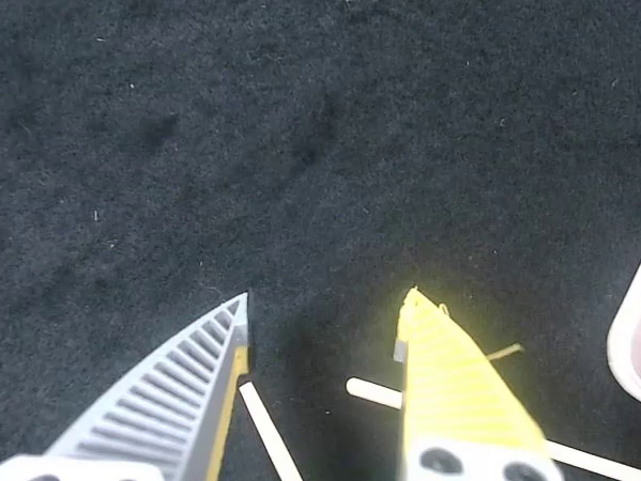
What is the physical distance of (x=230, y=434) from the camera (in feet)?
0.507

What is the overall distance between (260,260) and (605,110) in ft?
0.507

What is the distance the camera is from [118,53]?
0.170 metres

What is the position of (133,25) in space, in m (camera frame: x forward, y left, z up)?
(0.173, 0.067, 0.077)

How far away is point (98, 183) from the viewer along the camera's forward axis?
16.1 centimetres

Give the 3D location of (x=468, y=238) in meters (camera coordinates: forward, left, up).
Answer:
(0.182, -0.054, 0.001)

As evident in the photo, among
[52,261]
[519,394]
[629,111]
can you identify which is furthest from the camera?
[629,111]

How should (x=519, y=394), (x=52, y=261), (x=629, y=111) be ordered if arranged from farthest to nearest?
(x=629, y=111) > (x=519, y=394) > (x=52, y=261)

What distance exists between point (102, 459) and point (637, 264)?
0.648 feet

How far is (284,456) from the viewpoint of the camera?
156mm

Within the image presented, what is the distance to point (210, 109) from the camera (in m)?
0.173

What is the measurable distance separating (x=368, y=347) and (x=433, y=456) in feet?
0.294

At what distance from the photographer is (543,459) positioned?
0.077 meters

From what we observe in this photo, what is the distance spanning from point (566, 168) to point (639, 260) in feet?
0.148

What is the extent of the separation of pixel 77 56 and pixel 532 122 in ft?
0.564

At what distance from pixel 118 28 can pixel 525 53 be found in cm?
15.9

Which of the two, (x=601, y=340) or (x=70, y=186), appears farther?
(x=601, y=340)

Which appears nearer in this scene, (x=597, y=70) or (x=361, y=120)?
(x=361, y=120)

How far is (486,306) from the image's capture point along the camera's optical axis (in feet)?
0.586

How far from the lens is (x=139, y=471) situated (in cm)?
7.0

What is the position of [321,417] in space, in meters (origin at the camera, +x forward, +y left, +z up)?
(0.160, 0.000, -0.058)

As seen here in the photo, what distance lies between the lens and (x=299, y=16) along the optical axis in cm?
18.6

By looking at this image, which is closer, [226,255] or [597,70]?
[226,255]
